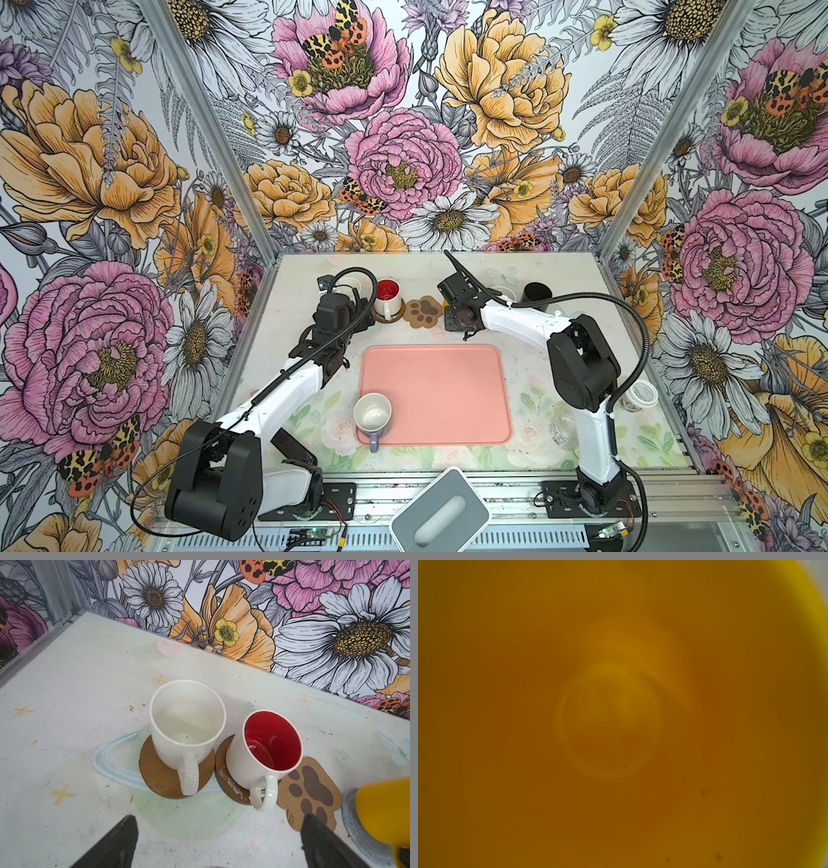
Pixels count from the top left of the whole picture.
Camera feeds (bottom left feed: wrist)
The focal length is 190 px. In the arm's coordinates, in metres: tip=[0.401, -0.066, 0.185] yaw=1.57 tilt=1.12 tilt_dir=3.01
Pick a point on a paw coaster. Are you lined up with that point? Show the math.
Paw coaster: pixel (309, 790)
Going straight down, the gripper lands at: (182, 852)
Gap right in the picture ≈ 0.200 m
Gap up in the picture ≈ 0.082 m
Picture right, in the arm's axes = (cos(yaw), sin(yaw)) = (cos(1.57), sin(1.57)) = (0.001, 1.000)
Picture up, in the arm's axes = (-sin(yaw), cos(yaw)) = (-1.000, 0.001)
Move = gap right × picture right + gap up × picture up = 0.200 × (0.001, 1.000) + 0.082 × (-1.000, 0.001) = (-0.082, 0.200) m
New position = tip + move = (0.401, -0.066) + (-0.082, 0.200) = (0.319, 0.134) m
Distance to move = √((-0.082)² + 0.200²) = 0.216 m
Lined up (within 0.02 m)? 0.216 ≥ 0.02, so no
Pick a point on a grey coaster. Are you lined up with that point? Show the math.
Grey coaster: pixel (349, 818)
Going straight down, the gripper lands at: (182, 852)
Gap right in the picture ≈ 0.264 m
Gap up in the picture ≈ 0.043 m
Picture right, in the arm's axes = (cos(yaw), sin(yaw)) = (cos(1.57), sin(1.57)) = (0.001, 1.000)
Picture up, in the arm's axes = (-sin(yaw), cos(yaw)) = (-1.000, 0.001)
Move = gap right × picture right + gap up × picture up = 0.264 × (0.001, 1.000) + 0.043 × (-1.000, 0.001) = (-0.043, 0.264) m
New position = tip + move = (0.401, -0.066) + (-0.043, 0.264) = (0.358, 0.198) m
Distance to move = √((-0.043)² + 0.264²) = 0.267 m
Lined up (within 0.02 m)? 0.267 ≥ 0.02, so no
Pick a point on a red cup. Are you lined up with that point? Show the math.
Red cup: pixel (249, 767)
Going straight down, the gripper lands at: (182, 852)
Gap right in the picture ≈ 0.064 m
Gap up in the picture ≈ 0.078 m
Picture right, in the arm's axes = (cos(yaw), sin(yaw)) = (cos(1.57), sin(1.57)) = (0.001, 1.000)
Picture up, in the arm's axes = (-sin(yaw), cos(yaw)) = (-1.000, 0.001)
Move = gap right × picture right + gap up × picture up = 0.064 × (0.001, 1.000) + 0.078 × (-1.000, 0.001) = (-0.078, 0.064) m
New position = tip + move = (0.401, -0.066) + (-0.078, 0.064) = (0.323, -0.002) m
Distance to move = √((-0.078)² + 0.064²) = 0.101 m
Lined up (within 0.02 m)? 0.101 ≥ 0.02, so no
